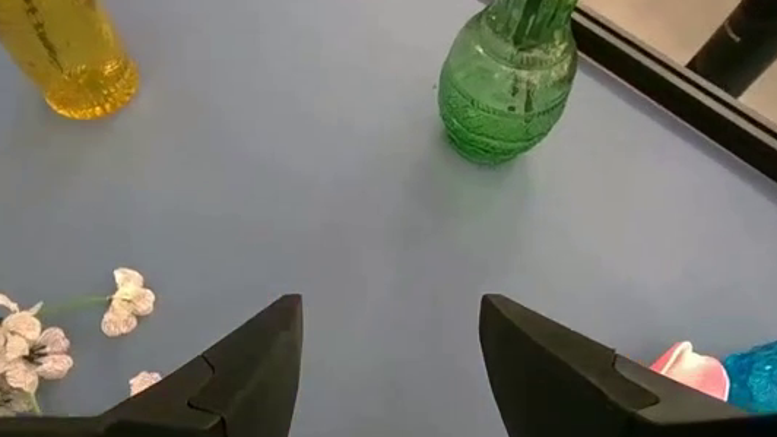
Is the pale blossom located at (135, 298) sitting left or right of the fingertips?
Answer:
left
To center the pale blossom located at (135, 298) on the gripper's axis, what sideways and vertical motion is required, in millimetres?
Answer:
left 130, down 63
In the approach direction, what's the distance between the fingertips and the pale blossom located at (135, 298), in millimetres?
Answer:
129
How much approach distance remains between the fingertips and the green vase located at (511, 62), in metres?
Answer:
0.159
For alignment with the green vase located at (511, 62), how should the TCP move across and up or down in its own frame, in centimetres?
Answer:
right 6.7, up 5.6
